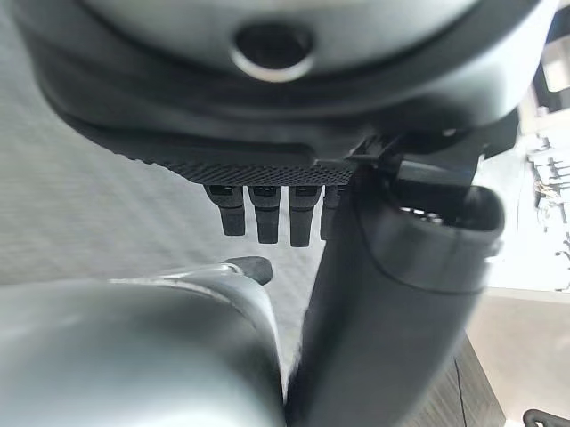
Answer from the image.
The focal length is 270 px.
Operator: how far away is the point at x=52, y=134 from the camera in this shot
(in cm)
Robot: 47.7 centimeters
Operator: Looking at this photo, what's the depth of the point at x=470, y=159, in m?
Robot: 0.060 meters
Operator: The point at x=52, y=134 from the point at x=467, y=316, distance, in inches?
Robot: 25.6 inches
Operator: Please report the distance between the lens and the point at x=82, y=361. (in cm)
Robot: 6.5 centimeters
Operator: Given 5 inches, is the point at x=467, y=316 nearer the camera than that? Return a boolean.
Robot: true
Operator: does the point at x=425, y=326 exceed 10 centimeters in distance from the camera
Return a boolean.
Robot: false
